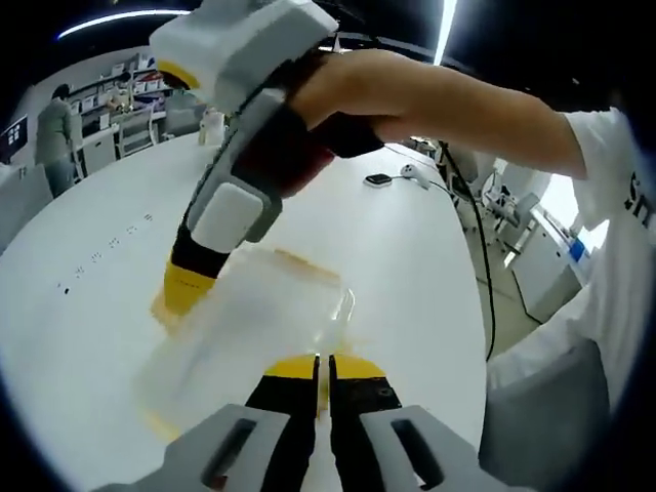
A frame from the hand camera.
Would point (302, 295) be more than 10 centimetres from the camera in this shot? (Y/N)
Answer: Y
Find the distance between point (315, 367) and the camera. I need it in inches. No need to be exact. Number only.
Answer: 4
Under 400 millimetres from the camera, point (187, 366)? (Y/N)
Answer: Y
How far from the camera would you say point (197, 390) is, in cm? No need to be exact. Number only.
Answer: 15
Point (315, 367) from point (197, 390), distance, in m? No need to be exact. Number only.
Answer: 0.14
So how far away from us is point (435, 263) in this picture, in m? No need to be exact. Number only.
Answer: 0.37
